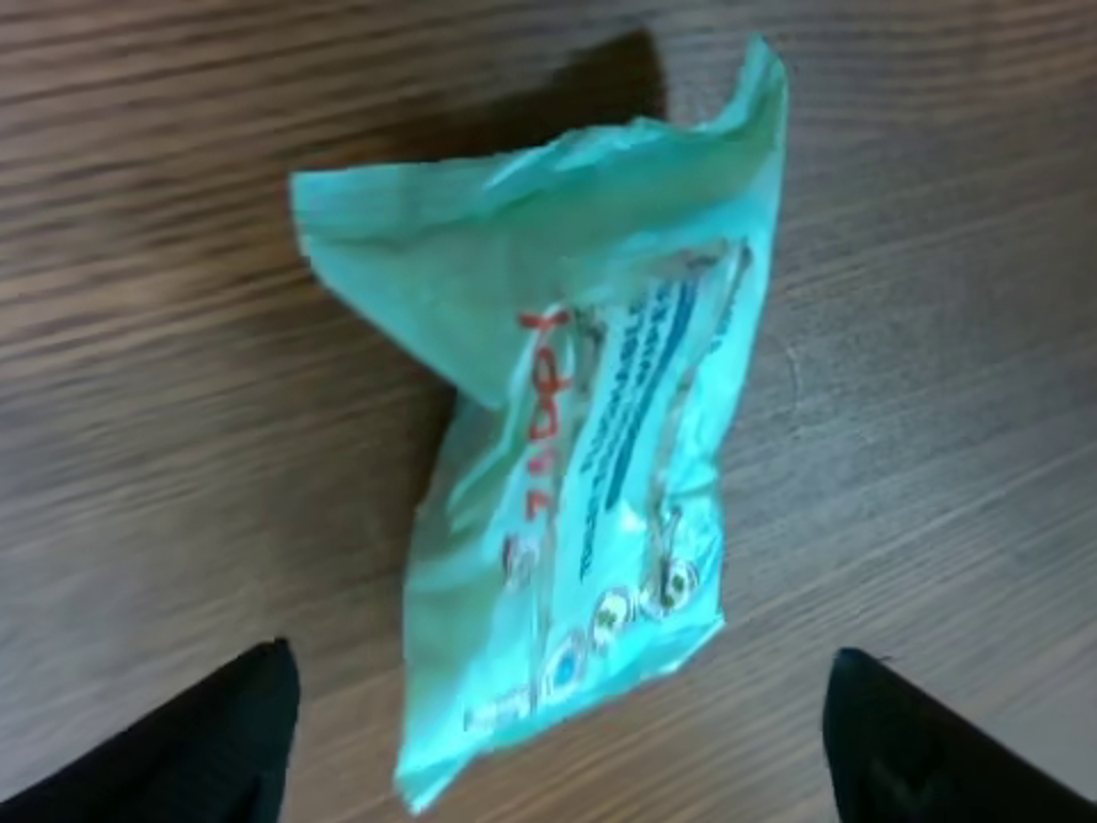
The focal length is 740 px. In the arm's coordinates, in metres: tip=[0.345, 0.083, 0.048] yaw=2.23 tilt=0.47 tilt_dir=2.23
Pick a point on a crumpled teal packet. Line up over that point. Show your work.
Crumpled teal packet: at (567, 458)
Where the gripper would land: (500, 593)
Error right in the picture ~ 0.010 m
Error up in the picture ~ 0.023 m
Picture right, in the arm's axes = (cos(yaw), sin(yaw)) = (cos(2.23), sin(2.23)) = (-0.612, 0.790)
Picture up, in the arm's axes = (-sin(yaw), cos(yaw)) = (-0.790, -0.612)
Move = error right * picture right + error up * picture up = 0.010 * (-0.612, 0.790) + 0.023 * (-0.790, -0.612) = (-0.024, -0.006) m
New position = tip + move = (0.345, 0.083) + (-0.024, -0.006) = (0.321, 0.077) m
Length of the move = sqrt((-0.024)**2 + (-0.006)**2) = 0.025 m
Lined up before the move (within 0.02 m)? 0.025 >= 0.02, so no
